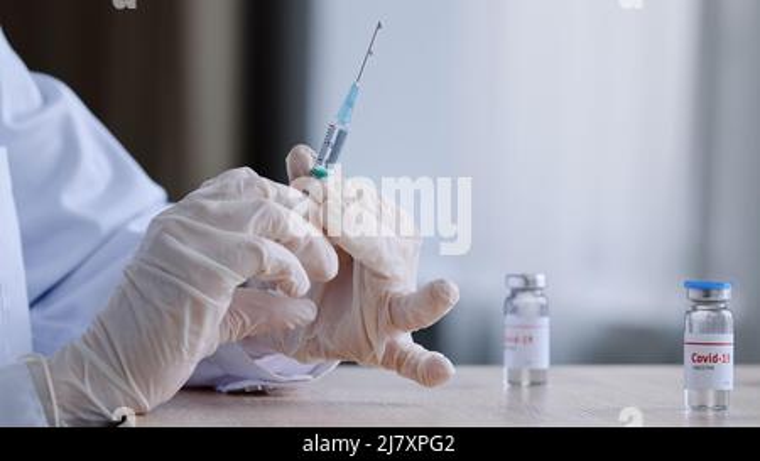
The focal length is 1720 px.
Check whether the glass vial near x=708, y=347 measures more than 1cm from side to side. (yes/no)

yes

is the vial label near x=708, y=362 thinner than 4cm across
(yes/no)

yes

What's the camera's distance to the white latex glove near x=195, y=294? (Unit: cm)

77.5cm

